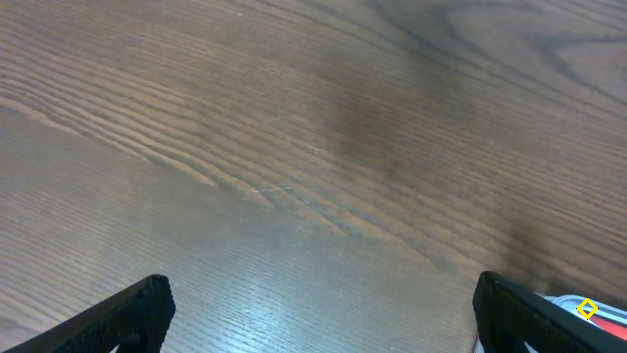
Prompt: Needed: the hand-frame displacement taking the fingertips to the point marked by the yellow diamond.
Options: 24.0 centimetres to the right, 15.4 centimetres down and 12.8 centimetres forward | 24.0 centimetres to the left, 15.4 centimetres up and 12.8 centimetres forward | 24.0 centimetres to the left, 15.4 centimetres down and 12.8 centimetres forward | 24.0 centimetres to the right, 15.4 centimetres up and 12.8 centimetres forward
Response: 24.0 centimetres to the right, 15.4 centimetres down and 12.8 centimetres forward

